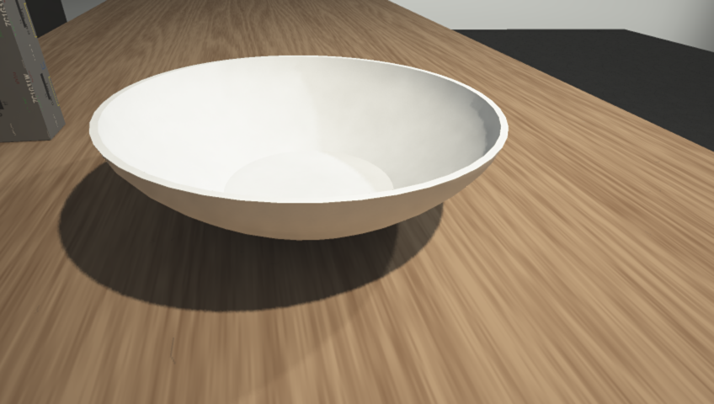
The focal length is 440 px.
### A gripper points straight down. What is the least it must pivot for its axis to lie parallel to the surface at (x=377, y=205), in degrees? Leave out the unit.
18

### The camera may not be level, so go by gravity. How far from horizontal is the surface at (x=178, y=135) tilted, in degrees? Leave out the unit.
44

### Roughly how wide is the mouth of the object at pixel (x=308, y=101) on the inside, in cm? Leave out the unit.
23.4

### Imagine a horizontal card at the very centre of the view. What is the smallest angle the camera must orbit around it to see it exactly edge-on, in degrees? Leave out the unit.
32

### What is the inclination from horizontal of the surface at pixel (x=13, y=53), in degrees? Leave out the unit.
90

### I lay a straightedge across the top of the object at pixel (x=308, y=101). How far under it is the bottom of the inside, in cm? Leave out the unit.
6.1

